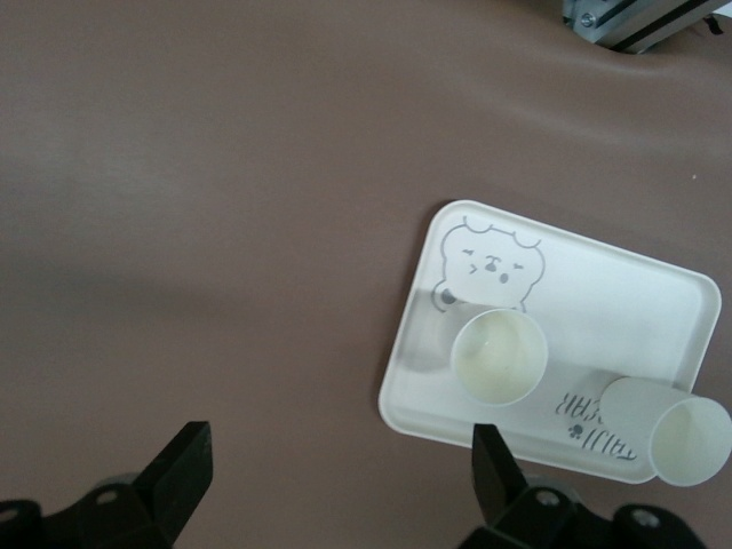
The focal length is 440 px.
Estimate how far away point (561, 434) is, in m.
0.439
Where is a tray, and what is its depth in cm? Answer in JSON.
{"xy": [619, 313], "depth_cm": 43.2}
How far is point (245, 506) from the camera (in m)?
0.408
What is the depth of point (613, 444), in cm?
44.9
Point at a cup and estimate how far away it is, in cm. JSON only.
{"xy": [677, 428], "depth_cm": 39.5}
